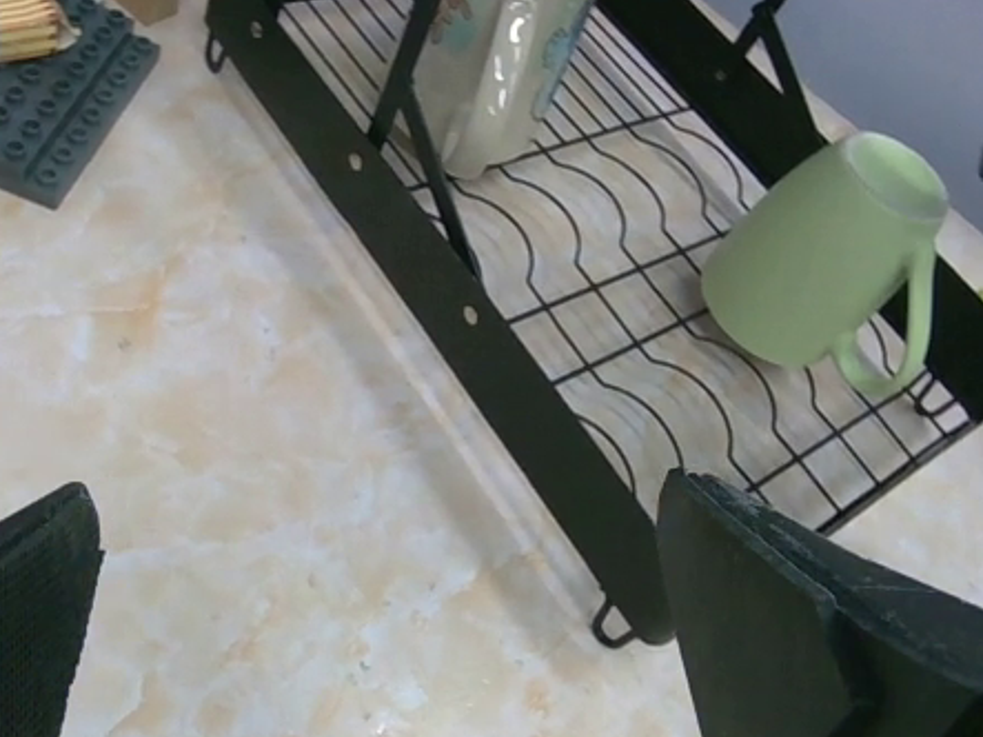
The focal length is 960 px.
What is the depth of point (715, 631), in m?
0.124
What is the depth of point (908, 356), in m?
0.462
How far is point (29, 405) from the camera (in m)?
0.396
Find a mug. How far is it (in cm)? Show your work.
Pixel: (815, 258)
Edge pixels: (797, 364), (878, 136)
Size in the image = √((878 − 797)² + (364 − 136)²) = 242 px
Real size ≈ 11.8 cm
Distance = focal length × real size ÷ size in the image = 960 × 11.8 ÷ 242 = 46.8 cm
